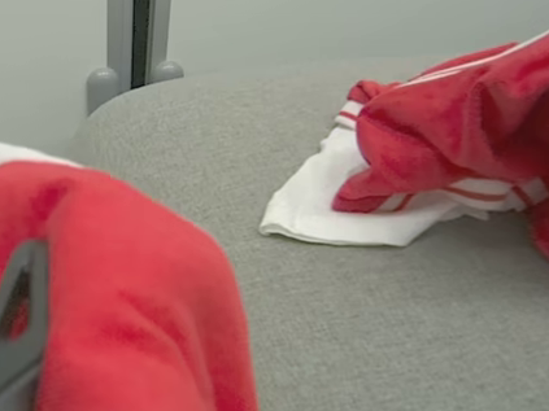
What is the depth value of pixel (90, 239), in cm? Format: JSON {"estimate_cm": 8.1}
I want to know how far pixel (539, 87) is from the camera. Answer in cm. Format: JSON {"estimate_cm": 25.7}
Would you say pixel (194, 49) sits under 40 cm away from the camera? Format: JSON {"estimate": false}
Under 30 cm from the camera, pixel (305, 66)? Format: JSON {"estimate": false}
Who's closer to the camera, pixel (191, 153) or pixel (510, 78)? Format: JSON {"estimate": "pixel (510, 78)"}
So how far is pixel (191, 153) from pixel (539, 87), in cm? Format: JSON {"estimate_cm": 20.0}
